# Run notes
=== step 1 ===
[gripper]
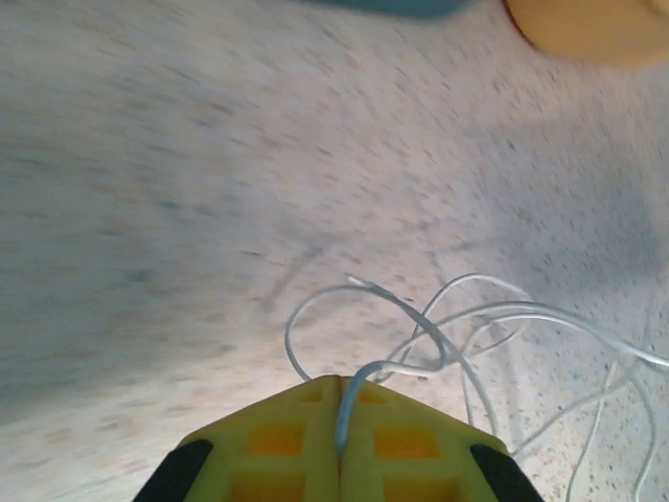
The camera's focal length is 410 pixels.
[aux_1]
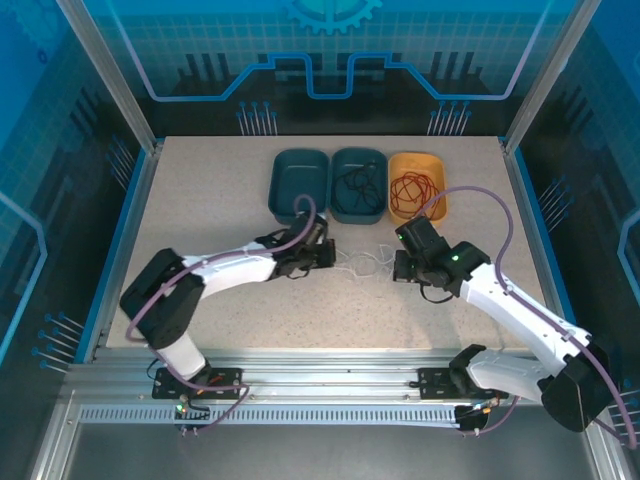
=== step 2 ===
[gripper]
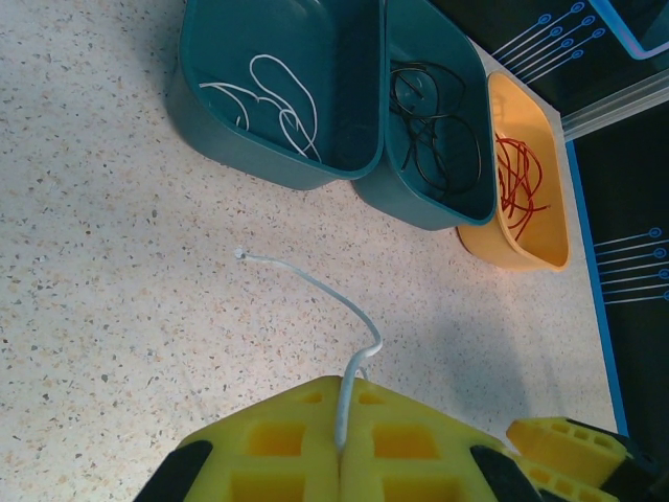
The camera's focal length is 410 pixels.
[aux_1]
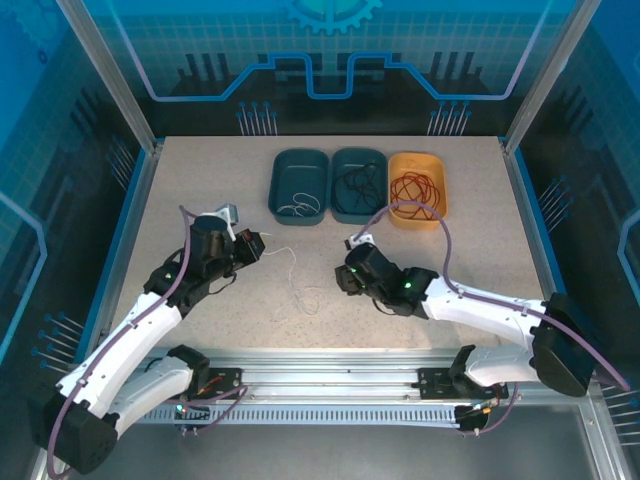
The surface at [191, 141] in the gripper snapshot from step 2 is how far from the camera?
281mm
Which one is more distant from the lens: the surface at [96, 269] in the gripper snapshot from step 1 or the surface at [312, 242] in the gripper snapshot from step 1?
the surface at [312, 242] in the gripper snapshot from step 1
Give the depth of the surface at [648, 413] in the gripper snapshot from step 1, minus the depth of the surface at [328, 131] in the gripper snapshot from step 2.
-122mm
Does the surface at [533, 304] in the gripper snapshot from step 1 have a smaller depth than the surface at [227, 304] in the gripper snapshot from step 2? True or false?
true
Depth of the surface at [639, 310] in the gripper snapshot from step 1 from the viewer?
257mm
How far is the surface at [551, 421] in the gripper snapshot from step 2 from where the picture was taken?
268mm
